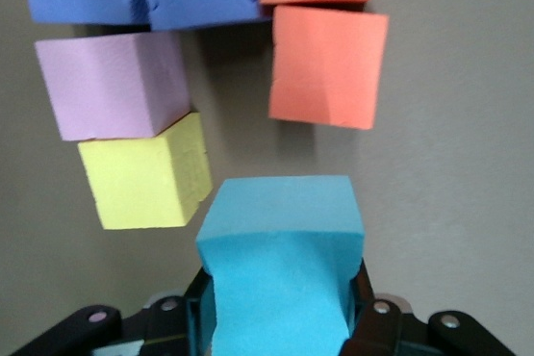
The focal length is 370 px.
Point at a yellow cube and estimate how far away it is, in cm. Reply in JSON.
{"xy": [148, 182], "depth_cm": 23.3}
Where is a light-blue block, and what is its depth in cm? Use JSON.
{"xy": [281, 238], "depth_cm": 12.9}
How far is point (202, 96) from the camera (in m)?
0.272
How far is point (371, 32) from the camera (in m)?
0.194
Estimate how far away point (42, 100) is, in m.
0.282
